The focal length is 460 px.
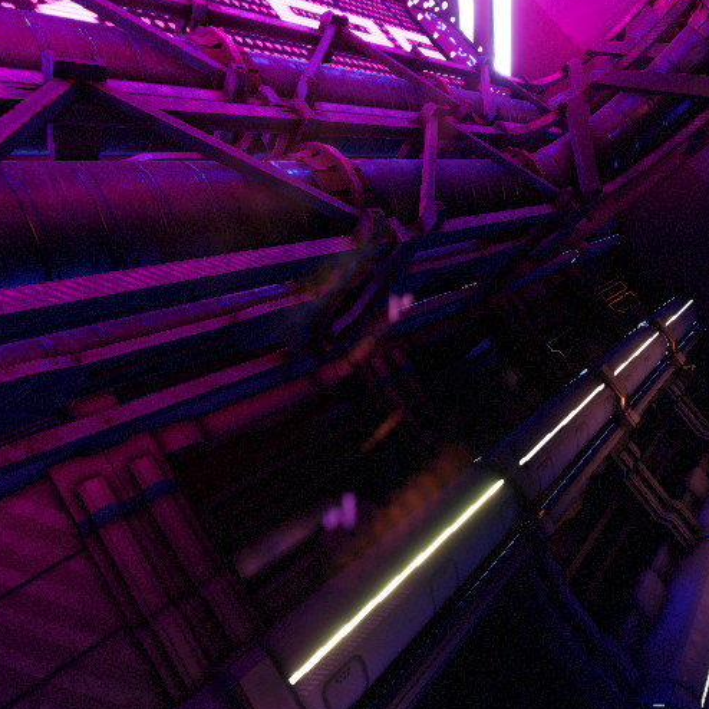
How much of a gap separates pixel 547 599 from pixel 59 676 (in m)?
7.13

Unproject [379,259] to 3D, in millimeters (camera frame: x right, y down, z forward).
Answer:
(308, -1076, 5446)

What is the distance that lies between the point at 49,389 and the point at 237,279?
5.69 feet

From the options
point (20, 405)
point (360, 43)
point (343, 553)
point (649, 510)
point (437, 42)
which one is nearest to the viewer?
point (20, 405)

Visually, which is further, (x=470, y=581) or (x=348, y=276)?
(x=470, y=581)

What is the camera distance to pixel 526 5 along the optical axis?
19.1 metres

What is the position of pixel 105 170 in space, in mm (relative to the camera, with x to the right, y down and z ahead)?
(-2073, -1515, 4109)

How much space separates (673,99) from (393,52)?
18.9ft

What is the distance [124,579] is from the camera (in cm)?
513

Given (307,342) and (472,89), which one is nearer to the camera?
(307,342)

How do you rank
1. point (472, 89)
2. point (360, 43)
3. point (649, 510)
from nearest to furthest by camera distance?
point (360, 43)
point (649, 510)
point (472, 89)

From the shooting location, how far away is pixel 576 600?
7778mm

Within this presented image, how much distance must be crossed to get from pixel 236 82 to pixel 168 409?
3.88 metres

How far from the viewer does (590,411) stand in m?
9.78

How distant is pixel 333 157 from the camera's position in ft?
18.3

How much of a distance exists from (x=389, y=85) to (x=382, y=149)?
1.06 meters

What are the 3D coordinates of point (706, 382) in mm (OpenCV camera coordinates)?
(13516, 1130, 16940)

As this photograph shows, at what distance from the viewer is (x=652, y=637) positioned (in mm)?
8110

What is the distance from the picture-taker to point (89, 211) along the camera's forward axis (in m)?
3.81

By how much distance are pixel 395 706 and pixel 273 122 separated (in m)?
6.94

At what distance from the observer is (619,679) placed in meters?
7.16

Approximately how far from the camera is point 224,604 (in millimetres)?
5234
